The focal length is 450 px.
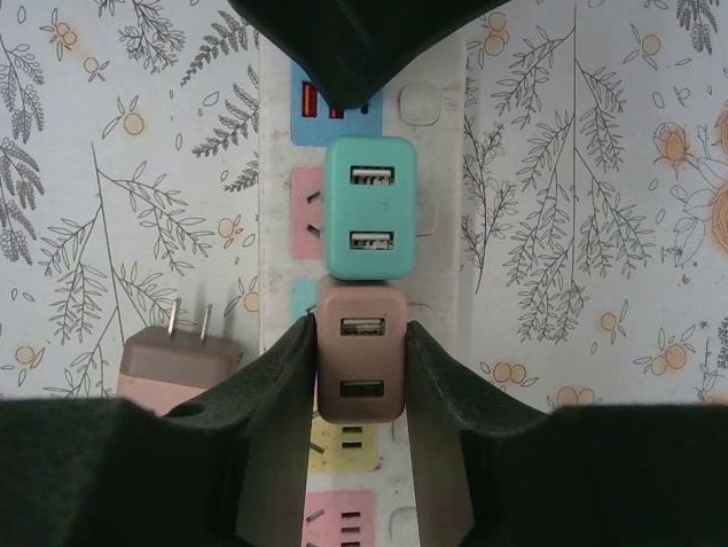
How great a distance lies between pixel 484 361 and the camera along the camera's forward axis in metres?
0.21

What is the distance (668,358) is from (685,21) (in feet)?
0.54

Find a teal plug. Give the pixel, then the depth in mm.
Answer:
(372,206), 124 mm

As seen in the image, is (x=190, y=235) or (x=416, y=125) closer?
(x=416, y=125)

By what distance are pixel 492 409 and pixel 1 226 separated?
20.6 cm

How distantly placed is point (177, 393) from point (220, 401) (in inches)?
4.16

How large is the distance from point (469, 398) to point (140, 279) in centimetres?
16.0

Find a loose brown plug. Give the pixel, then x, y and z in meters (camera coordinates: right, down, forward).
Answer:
(174, 359), at (-0.072, 0.033, 0.171)

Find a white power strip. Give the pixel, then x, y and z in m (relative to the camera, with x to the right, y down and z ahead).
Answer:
(446,227), at (0.032, -0.018, 0.175)

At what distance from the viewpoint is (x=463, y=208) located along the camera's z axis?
0.675 feet

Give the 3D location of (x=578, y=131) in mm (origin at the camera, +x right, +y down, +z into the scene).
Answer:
(101, -67, 209)

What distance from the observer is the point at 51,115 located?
0.18 meters

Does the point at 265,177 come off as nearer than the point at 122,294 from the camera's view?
Yes

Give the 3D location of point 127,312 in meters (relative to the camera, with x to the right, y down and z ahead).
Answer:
(-0.101, 0.017, 0.193)

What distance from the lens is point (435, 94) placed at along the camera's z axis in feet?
0.56

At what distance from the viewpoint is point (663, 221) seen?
0.22 metres

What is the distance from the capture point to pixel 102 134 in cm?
18.6

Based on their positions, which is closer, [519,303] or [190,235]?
[190,235]

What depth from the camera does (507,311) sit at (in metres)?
0.21

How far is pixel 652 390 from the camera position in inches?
8.87
